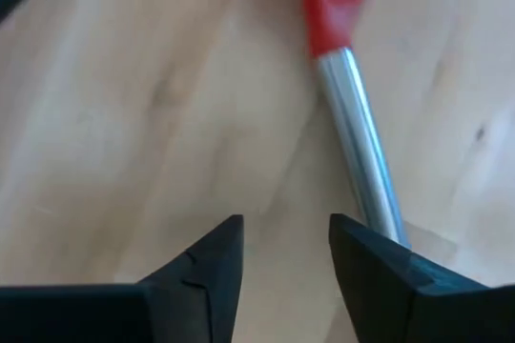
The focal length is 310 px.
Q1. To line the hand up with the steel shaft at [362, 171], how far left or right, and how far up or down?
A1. Right by 0.028 meters, up by 0.016 meters

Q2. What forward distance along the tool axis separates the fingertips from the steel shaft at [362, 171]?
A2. Roughly 0.014 meters

